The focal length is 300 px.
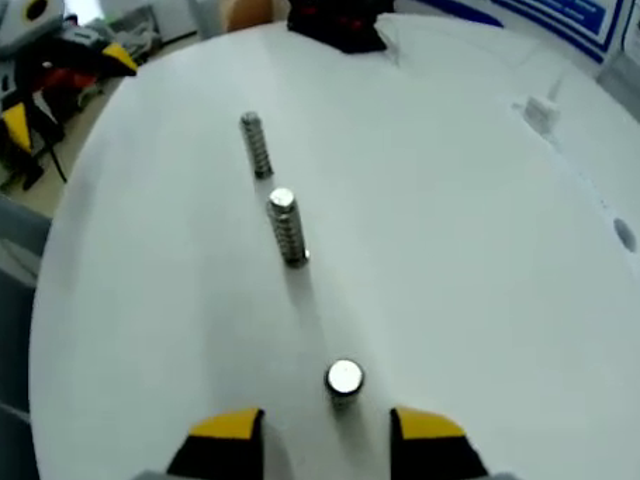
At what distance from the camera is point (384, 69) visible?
13.47 inches

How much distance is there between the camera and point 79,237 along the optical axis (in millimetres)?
218

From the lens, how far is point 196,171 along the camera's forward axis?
245 millimetres

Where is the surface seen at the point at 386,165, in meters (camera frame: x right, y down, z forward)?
(0.053, -0.061, 0.231)

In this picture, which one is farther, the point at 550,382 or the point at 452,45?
the point at 452,45

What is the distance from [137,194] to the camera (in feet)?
0.781

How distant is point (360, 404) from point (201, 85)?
1.392 ft

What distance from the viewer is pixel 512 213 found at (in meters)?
0.200

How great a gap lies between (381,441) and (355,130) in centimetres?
24.6

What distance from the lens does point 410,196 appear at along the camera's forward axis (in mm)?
211

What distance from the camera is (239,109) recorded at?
30.0cm

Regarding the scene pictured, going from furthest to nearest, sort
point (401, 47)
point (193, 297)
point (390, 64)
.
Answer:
point (401, 47)
point (390, 64)
point (193, 297)

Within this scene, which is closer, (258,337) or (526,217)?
(258,337)

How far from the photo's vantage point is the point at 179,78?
1.287 ft

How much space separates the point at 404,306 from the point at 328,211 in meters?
0.084

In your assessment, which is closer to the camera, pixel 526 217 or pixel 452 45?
pixel 526 217

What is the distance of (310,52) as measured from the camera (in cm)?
39.0

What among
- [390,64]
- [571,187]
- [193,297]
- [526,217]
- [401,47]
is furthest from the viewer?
[401,47]

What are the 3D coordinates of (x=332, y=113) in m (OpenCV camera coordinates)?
(0.012, -0.128, 0.280)

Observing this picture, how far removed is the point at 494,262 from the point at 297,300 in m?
0.134

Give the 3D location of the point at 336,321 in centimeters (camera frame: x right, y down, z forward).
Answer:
(0.9, 4.6, 16.2)

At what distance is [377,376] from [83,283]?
23.8 cm

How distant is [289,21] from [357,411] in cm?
63.4
